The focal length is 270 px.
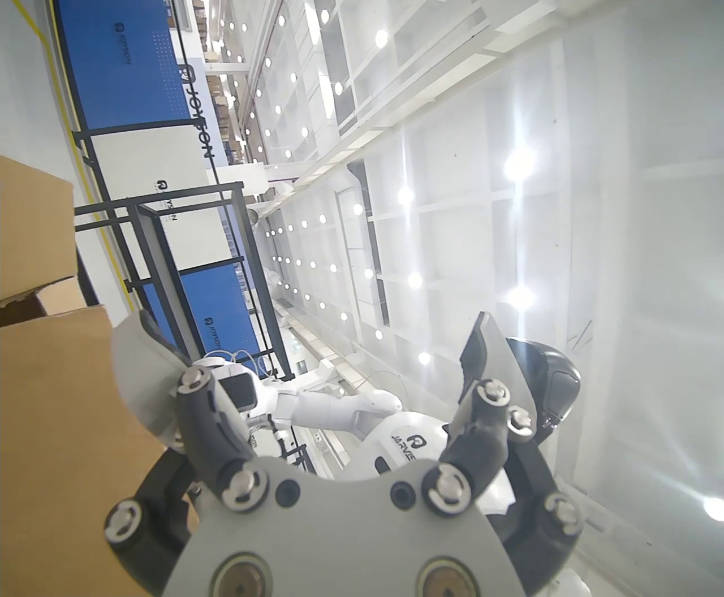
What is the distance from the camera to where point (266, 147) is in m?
6.473

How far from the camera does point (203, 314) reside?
2872mm

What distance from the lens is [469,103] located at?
4.045m

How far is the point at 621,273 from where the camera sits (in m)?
2.828

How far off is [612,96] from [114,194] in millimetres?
5088

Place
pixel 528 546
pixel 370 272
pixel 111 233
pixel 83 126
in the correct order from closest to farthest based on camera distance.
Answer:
1. pixel 528 546
2. pixel 83 126
3. pixel 111 233
4. pixel 370 272

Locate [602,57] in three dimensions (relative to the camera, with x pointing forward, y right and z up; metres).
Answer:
(2.553, 2.787, 2.670)

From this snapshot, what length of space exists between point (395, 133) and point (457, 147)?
1.319 meters

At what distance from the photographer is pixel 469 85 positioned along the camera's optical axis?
3953mm

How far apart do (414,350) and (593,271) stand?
3440mm

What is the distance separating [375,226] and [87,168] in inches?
182.85

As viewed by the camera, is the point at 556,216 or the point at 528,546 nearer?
the point at 528,546

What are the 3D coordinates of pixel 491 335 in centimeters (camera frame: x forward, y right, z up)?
(11.0, 6.0, -1.3)

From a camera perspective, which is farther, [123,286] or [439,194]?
[439,194]

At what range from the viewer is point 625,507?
309.4cm

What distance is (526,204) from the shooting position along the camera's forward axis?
375.2 centimetres

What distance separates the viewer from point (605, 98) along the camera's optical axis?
2.655 metres

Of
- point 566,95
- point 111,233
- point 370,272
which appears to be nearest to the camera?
point 111,233

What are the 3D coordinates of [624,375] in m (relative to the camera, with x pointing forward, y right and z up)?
(2.975, 3.288, -0.845)

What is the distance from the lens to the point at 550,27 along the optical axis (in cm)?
329.0

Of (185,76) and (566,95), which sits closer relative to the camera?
(185,76)

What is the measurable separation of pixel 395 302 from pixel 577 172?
3695mm

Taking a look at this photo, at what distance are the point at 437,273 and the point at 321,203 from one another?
3492 millimetres
